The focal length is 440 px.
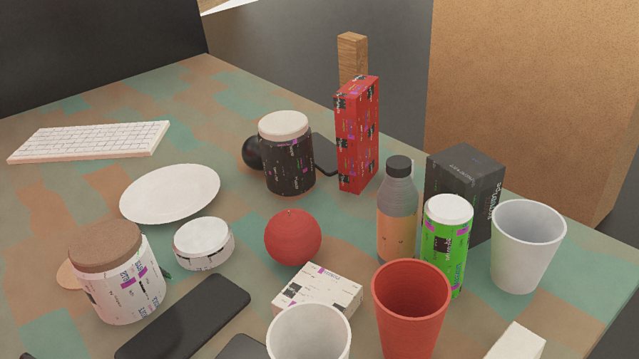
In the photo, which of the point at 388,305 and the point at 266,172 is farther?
the point at 266,172

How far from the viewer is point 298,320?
0.447m

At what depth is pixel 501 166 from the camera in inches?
21.79

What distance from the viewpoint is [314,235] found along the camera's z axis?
0.582 m

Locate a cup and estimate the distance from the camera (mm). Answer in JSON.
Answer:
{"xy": [411, 299], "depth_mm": 490}

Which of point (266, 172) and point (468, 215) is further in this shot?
point (266, 172)

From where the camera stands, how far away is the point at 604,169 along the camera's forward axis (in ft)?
5.192

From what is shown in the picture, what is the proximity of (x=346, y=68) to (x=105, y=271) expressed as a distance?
64.23 inches

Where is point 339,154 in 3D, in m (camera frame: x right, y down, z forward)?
(0.031, -0.039, 0.702)

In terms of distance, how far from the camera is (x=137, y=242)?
20.58 inches

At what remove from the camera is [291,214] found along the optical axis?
590 mm

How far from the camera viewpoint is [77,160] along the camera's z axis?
2.936 ft

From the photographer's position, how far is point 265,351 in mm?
500

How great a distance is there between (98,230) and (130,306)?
0.332 ft

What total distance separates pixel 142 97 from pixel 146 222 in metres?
0.544

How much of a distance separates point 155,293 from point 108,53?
875mm

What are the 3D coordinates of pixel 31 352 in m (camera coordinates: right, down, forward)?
(-0.350, 0.210, 0.533)

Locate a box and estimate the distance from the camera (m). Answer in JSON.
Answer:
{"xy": [356, 132], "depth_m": 0.660}

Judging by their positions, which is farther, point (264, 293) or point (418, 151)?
point (418, 151)

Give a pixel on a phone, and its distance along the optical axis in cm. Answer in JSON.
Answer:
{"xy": [188, 322], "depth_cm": 54.1}

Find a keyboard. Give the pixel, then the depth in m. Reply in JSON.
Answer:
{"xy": [90, 142], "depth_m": 0.918}
